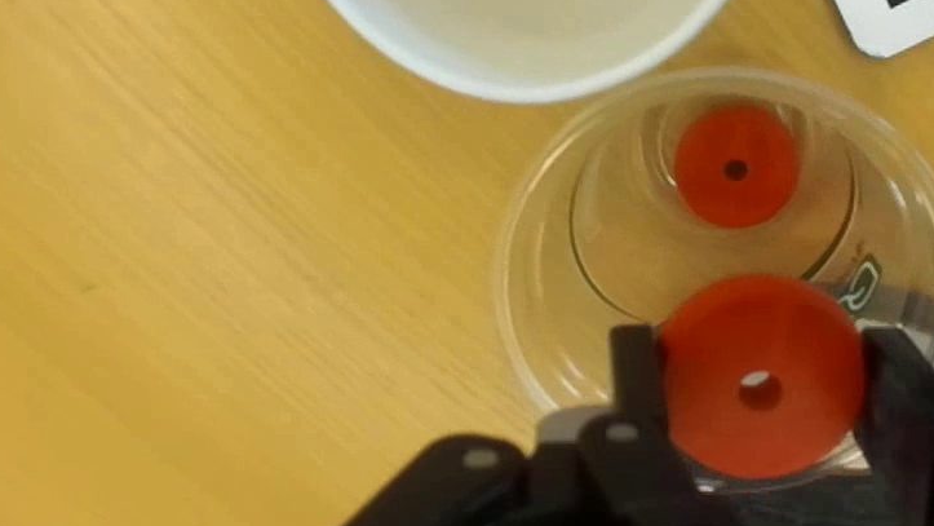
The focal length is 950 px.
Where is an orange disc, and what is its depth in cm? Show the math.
Location: (760, 339)
Endpoints: (752, 276), (775, 477)
Size in pixels = √((775 - 752)² + (477 - 276)²) = 202 px
Physical size ≈ 3.8 cm
Depth = focal length × physical size / size in pixels = 950 × 3.8 / 202 = 17.9 cm
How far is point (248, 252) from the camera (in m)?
0.333
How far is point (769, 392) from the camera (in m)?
0.169
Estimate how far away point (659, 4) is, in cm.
19.8
